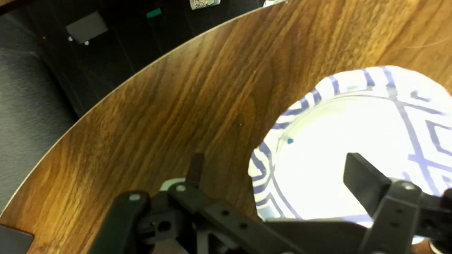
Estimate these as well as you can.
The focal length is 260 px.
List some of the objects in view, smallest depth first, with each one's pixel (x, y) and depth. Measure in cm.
white blue patterned plate: [399, 119], 20.3 cm
dark gray cushion: [34, 115], 77.1 cm
green plastic piece: [158, 11], 100.1 cm

